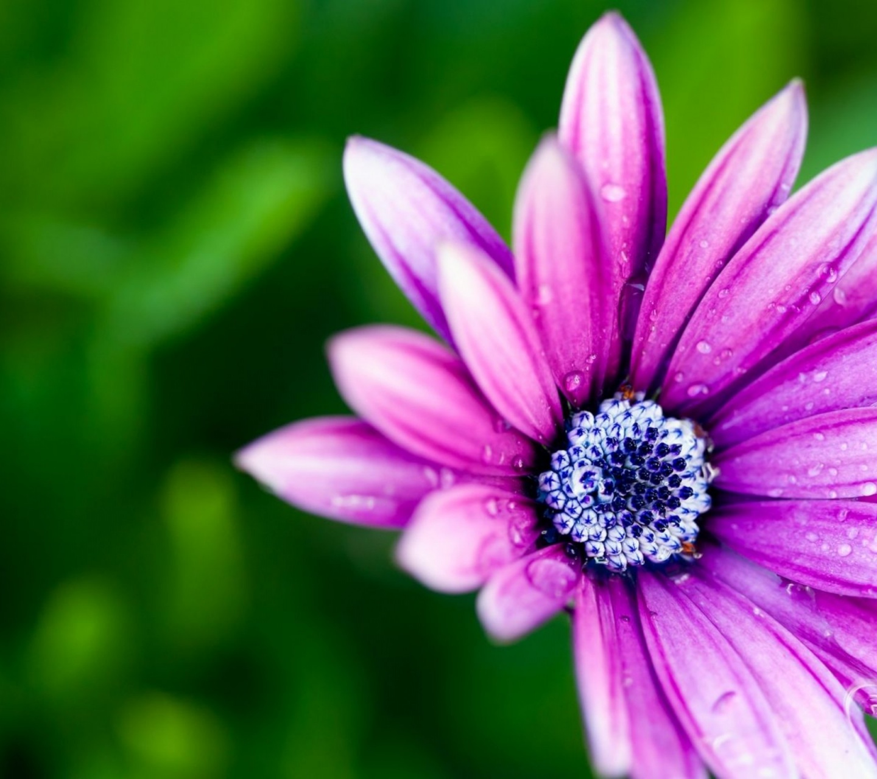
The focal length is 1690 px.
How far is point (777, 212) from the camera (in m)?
0.104
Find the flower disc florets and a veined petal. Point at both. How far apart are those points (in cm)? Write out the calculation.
Flower disc florets: pixel (626, 485), depth ≈ 11.8 cm
Veined petal: pixel (620, 155), depth ≈ 10.4 cm
Offset across the image ≈ 2.1 cm
Depth offset = 11.8 - 10.4 = 1.4 cm
Straight-line distance = √(offset across the image² + depth offset²) = √(2.1² + 1.4²) = 2.5 cm
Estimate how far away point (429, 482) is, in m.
0.100
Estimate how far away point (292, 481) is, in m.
0.095
